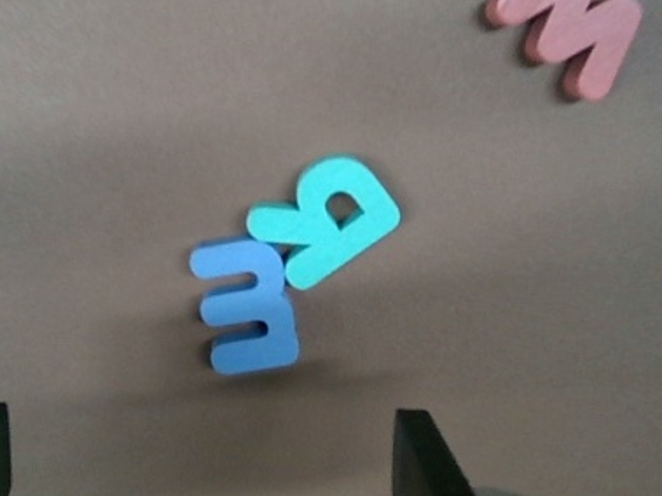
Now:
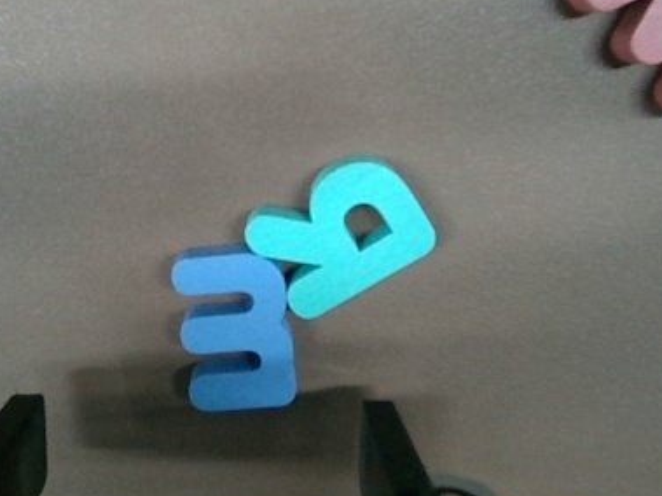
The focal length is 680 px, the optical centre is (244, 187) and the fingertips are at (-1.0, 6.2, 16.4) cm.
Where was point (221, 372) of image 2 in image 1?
[236, 341]
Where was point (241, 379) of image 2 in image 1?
[253, 345]
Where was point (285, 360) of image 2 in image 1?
[288, 326]
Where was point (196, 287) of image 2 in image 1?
[211, 271]
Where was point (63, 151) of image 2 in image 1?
[94, 169]
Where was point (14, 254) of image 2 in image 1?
[58, 257]
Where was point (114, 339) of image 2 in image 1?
[145, 323]
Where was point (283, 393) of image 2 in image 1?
[289, 354]
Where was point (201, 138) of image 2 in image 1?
[205, 150]
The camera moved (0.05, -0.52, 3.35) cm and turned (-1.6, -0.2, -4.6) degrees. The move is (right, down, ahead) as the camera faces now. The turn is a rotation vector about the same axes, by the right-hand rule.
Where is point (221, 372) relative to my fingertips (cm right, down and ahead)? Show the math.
Match in image 1: (236, 341)
Lens distortion: small
Without the rotation = (236, 341) rotated by (1.6, 0.2, 4.6) degrees = (227, 320)
Disparity in y = 320 - 372 = -52 px
Pixels from centre = 320 - 187 = 133 px
Depth = (focal length · move down - pixels from centre · move ahead) / disparity = (680 · (-0.52) - 133 · 3.35) / (-52) = (-353.6 - 445.55) / (-52) = -799.15 / (-52) = 15.4 cm
Right of the camera = (x - centre x) · depth / focal length = (221 - 244) · 15.4 / 680 = -0.5 cm
Down from the camera = (y - centre y) · depth / focal length = (372 - 187) · 15.4 / 680 = 4.2 cm
Offset = (right, down, depth) - fingertips = (-0.5, 4.2, 15.4) - (-1.0, 6.2, 16.4) = (0.5, -2.0, -1.0) cm
Would the fingertips close on that exact spot? no
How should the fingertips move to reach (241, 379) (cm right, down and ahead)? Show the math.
Match in image 1: (253, 345)
Lens distortion: small
Without the rotation = (253, 345) rotated by (1.6, 0.2, 4.6) degrees = (243, 325)
Disparity in y = 325 - 379 = -54 px
Pixels from centre = 325 - 187 = 138 px
Depth = (focal length · move down - pixels from centre · move ahead) / disparity = (680 · (-0.52) - 138 · 3.35) / (-54) = (-353.6 - 462.3) / (-54) = -815.9 / (-54) = 15.1 cm
Right of the camera = (x - centre x) · depth / focal length = (241 - 244) · 15.1 / 680 = -0.1 cm
Down from the camera = (y - centre y) · depth / focal length = (379 - 187) · 15.1 / 680 = 4.3 cm
Offset = (right, down, depth) - fingertips = (-0.1, 4.3, 15.1) - (-1.0, 6.2, 16.4) = (0.9, -1.9, -1.3) cm
Would the fingertips close on that exact spot? no
